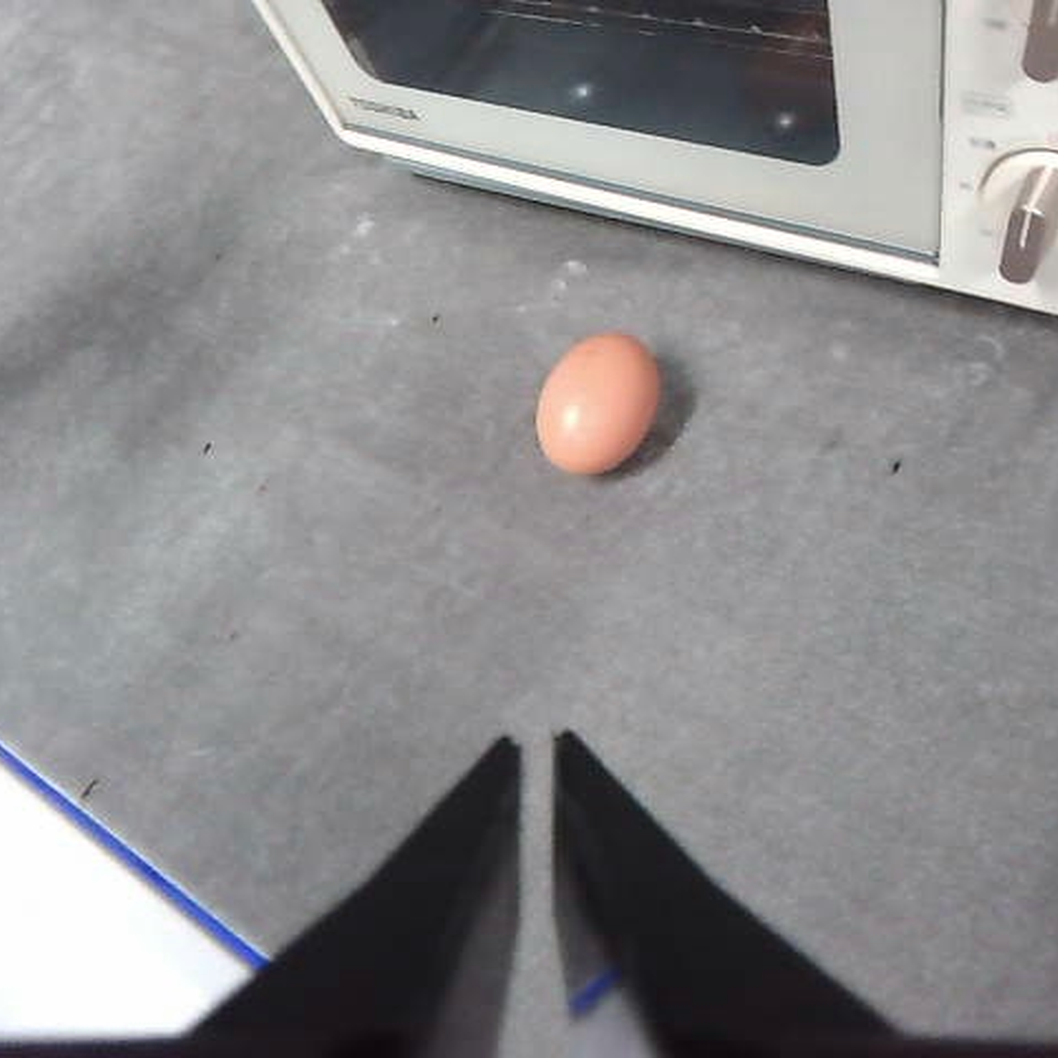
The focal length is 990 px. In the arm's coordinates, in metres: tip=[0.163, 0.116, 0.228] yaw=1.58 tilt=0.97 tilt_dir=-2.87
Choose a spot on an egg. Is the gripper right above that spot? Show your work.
Egg: pixel (596, 408)
Where the gripper would land: (779, 987)
Gap right in the picture: about -0.037 m
Gap up in the picture: about 0.189 m
Picture right, in the arm's axes = (cos(yaw), sin(yaw)) = (cos(1.58), sin(1.58)) = (-0.009, 1.000)
Picture up, in the arm's axes = (-sin(yaw), cos(yaw)) = (-1.000, -0.009)
Move = gap right * picture right + gap up * picture up = -0.037 * (-0.009, 1.000) + 0.189 * (-1.000, -0.009) = (-0.189, -0.039) m
New position = tip + move = (0.163, 0.116) + (-0.189, -0.039) = (-0.026, 0.077) m
Length of the move = sqrt((-0.189)^2 + (-0.039)^2) = 0.193 m
Lined up (within 0.02 m)? 0.193 >= 0.02, so no
